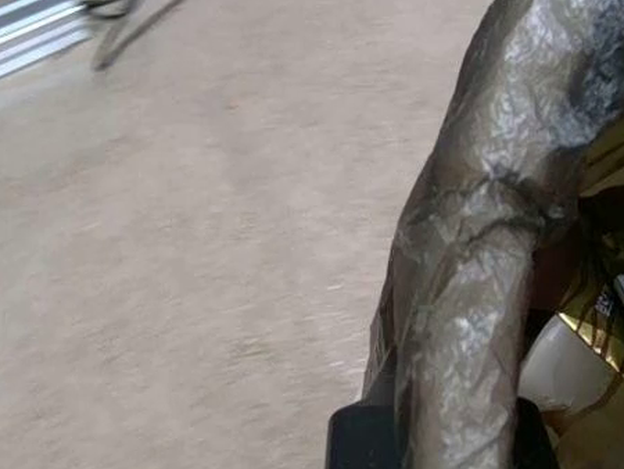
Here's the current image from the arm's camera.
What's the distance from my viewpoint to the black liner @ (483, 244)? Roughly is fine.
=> 10 cm.
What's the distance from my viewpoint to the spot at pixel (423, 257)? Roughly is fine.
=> 11 cm.
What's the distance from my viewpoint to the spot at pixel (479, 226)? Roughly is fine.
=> 10 cm.
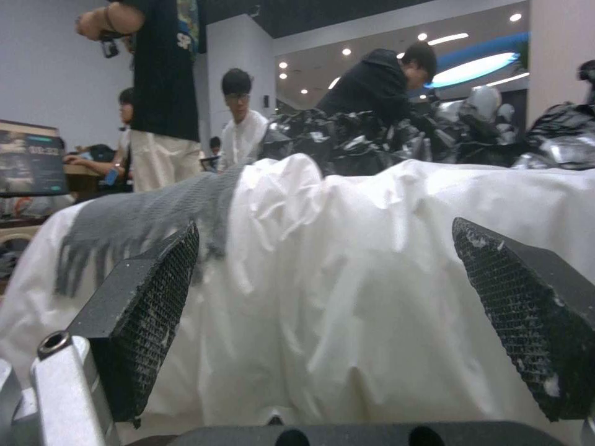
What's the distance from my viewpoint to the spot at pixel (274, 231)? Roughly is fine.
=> 40 cm.
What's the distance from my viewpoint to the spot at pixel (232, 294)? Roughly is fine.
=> 40 cm.
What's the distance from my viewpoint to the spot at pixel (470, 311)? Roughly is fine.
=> 30 cm.
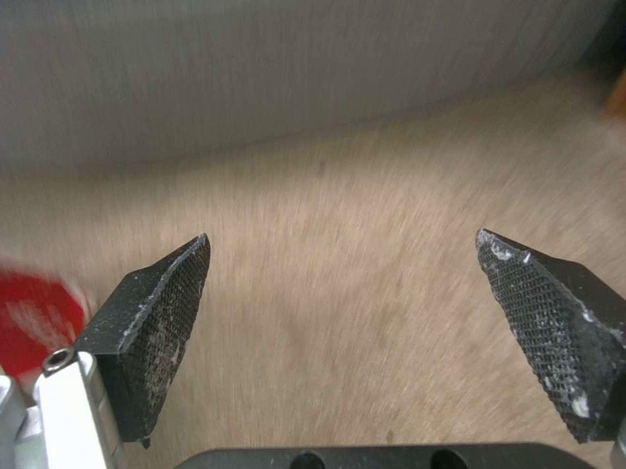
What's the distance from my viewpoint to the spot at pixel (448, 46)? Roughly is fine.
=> 46 cm.
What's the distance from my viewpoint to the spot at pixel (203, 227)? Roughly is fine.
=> 42 cm.
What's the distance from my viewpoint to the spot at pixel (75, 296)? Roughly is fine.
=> 35 cm.
